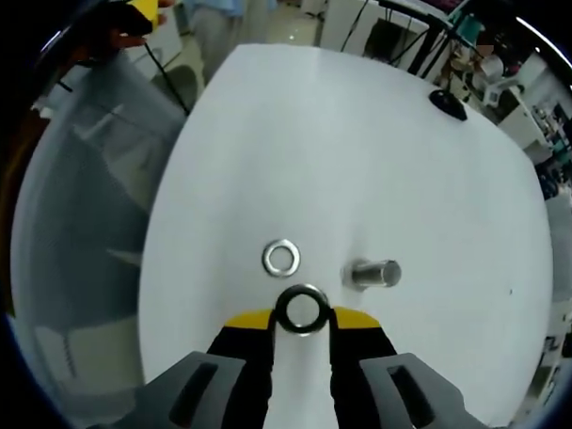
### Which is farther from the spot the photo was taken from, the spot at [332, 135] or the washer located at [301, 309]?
The spot at [332, 135]

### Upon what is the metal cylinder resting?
On the white table

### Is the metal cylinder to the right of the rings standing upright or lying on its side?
The metal cylinder is standing upright.

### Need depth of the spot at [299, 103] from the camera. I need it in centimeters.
24.2 centimetres

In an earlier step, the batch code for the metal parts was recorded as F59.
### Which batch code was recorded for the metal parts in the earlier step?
The recorded batch code was F59.

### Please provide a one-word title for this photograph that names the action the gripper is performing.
Grasping

